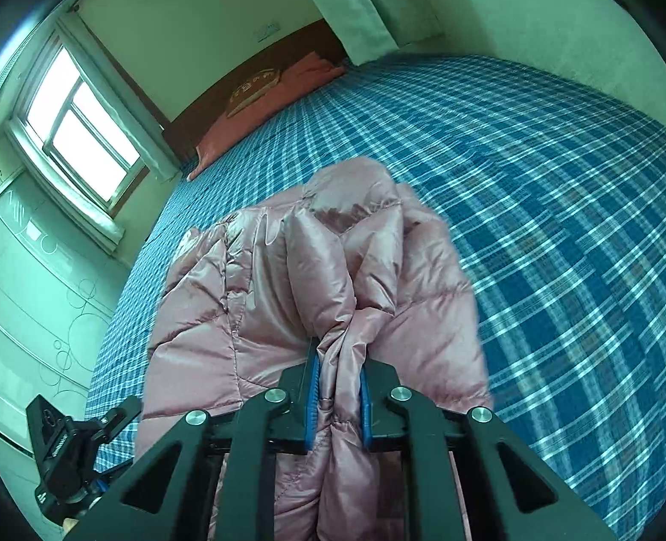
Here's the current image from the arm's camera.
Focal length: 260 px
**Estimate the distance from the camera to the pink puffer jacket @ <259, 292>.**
The pink puffer jacket @ <259, 292> sits about 6.1 in away.

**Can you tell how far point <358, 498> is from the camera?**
That's 2.7 in.

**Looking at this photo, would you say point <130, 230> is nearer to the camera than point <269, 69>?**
No

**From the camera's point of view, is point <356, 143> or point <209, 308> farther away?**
Point <356, 143> sits farther back.

